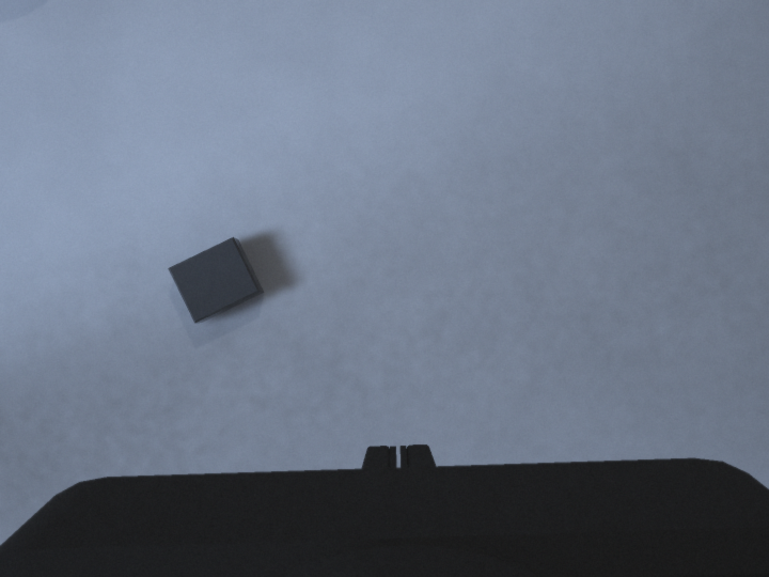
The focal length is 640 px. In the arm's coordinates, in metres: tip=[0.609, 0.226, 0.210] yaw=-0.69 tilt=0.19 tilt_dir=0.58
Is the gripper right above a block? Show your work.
Block: at (216, 280)
Spot straight below the gripper: (375, 376)
Gap right in the picture ≈ -0.078 m
Gap up in the picture ≈ 0.052 m
Picture right, in the arm's axes = (cos(yaw), sin(yaw)) = (cos(-0.69), sin(-0.69)) = (0.771, -0.637)
Picture up, in the arm's axes = (-sin(yaw), cos(yaw)) = (0.637, 0.771)
Move = gap right × picture right + gap up × picture up = -0.078 × (0.771, -0.637) + 0.052 × (0.637, 0.771) = (-0.027, 0.090) m
Goal = tip + move = (0.609, 0.226) + (-0.027, 0.090) = (0.582, 0.316) m
Length of the move = √((-0.027)² + 0.090²) = 0.094 m
Lined up (within 0.02 m)? 0.094 ≥ 0.02, so no
